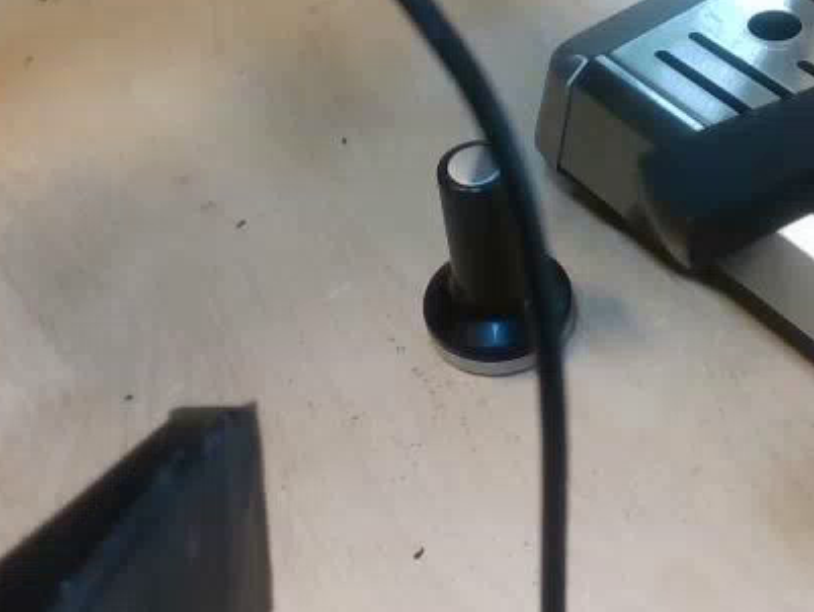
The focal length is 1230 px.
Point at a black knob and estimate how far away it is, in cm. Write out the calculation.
Position in the image: (472, 304)
Edge pixels: (454, 148), (484, 373)
Size in the image = √((484 - 454)² + (373 - 148)²) = 227 px
True size ≈ 7.5 cm
Distance = focal length × true size / size in the image = 1230 × 7.5 / 227 = 40.6 cm
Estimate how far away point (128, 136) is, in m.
0.503
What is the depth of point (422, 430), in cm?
38.7
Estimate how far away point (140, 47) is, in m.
0.548
